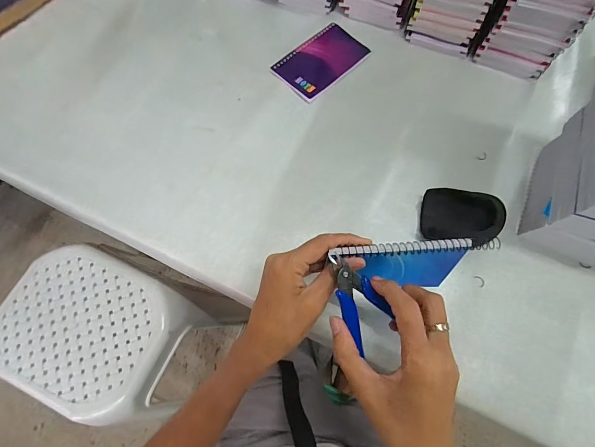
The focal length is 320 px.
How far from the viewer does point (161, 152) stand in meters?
0.432

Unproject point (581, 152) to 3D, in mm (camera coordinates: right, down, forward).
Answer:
(280, -70, 318)

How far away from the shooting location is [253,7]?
52.8 cm

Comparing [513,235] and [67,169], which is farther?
[67,169]

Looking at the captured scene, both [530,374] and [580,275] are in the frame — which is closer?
[530,374]

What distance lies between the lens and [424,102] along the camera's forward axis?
47.0cm

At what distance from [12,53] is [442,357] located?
72.7 cm

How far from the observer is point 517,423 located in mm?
307

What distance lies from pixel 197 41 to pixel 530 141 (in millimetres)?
499

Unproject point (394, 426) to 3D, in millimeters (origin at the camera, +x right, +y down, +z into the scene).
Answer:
(72, 152, 240)

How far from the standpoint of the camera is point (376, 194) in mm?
392

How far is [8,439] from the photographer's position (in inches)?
41.21

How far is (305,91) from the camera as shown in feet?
1.480

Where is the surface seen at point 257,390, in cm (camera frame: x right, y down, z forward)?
(-6.1, 25.0, 48.1)

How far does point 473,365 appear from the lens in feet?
1.067

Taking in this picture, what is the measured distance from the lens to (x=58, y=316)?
598 millimetres

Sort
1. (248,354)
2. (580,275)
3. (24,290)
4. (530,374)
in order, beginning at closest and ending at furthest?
(248,354) → (530,374) → (580,275) → (24,290)

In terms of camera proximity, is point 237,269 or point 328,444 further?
point 328,444

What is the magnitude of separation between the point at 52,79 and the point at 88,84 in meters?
0.063

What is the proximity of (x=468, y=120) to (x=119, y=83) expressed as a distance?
50.8cm

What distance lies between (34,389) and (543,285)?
30.79 inches

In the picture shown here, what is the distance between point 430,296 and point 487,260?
149 mm

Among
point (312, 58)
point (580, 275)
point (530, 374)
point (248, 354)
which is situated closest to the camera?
point (248, 354)
